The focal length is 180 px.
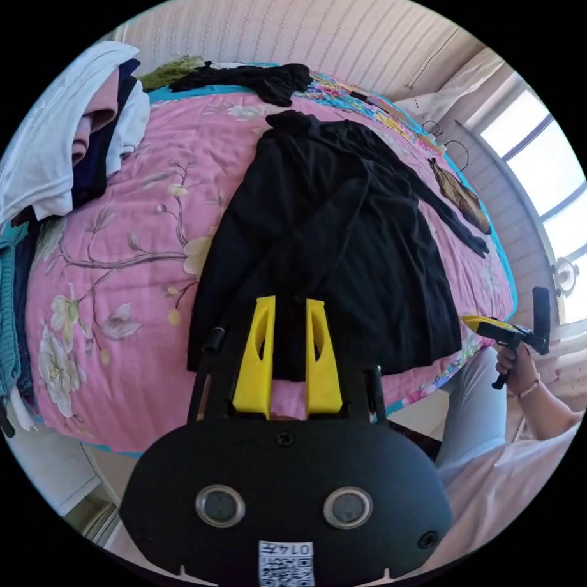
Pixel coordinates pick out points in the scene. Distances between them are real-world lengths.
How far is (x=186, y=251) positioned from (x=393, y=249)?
277 mm

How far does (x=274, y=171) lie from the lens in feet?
0.737

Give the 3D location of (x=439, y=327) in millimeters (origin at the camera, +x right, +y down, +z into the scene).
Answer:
(244, 56, 238)

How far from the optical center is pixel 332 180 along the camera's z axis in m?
0.247

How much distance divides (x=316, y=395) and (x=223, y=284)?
0.148 metres

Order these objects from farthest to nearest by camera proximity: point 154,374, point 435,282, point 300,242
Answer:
point 435,282 → point 300,242 → point 154,374

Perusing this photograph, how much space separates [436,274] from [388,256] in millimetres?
125

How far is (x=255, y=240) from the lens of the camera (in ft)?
0.643

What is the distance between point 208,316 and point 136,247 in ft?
0.395

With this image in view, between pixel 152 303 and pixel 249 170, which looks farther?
pixel 249 170

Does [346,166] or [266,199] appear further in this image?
[346,166]

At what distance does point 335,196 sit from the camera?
22.7 cm

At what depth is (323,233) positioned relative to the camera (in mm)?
204

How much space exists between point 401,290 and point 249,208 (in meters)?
0.229

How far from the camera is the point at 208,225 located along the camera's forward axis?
184mm

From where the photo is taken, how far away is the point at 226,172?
0.215m

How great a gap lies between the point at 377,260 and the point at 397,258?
45 mm

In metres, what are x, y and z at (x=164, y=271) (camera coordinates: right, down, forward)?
(-0.135, -0.024, 0.159)

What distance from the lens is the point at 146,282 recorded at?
151 mm

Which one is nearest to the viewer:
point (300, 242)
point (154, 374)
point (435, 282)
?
point (154, 374)

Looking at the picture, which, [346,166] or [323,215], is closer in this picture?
[323,215]

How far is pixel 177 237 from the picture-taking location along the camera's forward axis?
170 millimetres

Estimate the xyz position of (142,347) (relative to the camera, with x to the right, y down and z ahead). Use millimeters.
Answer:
(-151, 53, 136)
